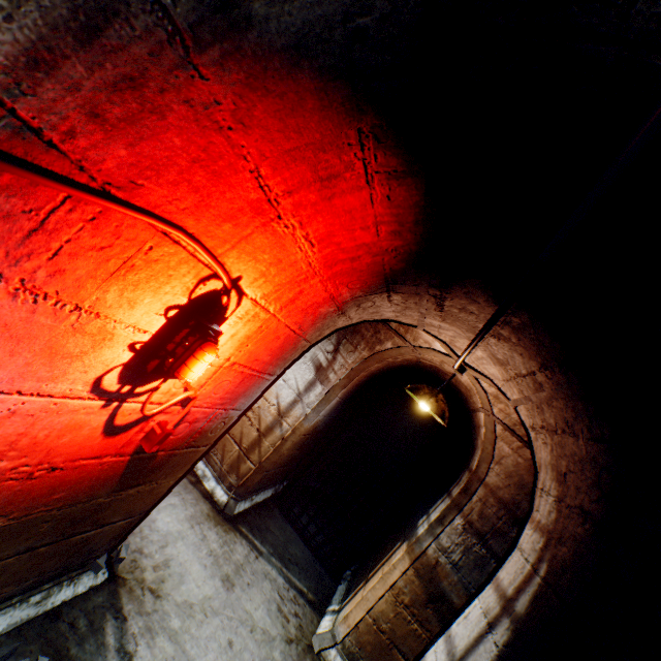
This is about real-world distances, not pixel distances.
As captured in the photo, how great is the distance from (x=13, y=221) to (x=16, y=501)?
122 cm

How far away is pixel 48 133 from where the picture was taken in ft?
2.14

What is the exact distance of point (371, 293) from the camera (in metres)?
2.00

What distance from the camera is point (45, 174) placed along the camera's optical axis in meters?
0.68

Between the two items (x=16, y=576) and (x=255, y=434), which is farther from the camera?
(x=255, y=434)

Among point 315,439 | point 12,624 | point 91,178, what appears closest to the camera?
point 91,178

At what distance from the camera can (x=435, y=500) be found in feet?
13.8

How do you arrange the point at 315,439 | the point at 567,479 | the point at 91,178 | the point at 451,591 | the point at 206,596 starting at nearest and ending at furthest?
1. the point at 91,178
2. the point at 567,479
3. the point at 206,596
4. the point at 451,591
5. the point at 315,439

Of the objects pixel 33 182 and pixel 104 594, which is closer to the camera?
pixel 33 182

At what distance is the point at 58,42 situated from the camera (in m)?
0.56

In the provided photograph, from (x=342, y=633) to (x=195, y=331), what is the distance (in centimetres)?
387

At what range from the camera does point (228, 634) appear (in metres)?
2.79

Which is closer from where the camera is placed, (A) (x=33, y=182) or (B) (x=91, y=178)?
(A) (x=33, y=182)

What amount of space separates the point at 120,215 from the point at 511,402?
2.47 meters

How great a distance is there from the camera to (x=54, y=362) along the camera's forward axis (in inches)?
40.1

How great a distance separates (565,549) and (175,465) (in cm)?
212

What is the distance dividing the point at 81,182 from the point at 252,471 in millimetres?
3953

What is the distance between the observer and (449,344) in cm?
280

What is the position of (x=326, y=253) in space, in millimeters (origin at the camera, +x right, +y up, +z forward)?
(-16, 344, 1479)

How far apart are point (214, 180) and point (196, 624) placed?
11.0ft

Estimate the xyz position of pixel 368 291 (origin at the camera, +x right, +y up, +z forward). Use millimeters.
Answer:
(225, 231, 1969)

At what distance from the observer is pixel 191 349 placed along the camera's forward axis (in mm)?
1290

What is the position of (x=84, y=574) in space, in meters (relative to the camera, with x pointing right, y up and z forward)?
(-1.63, -1.62, 2.19)
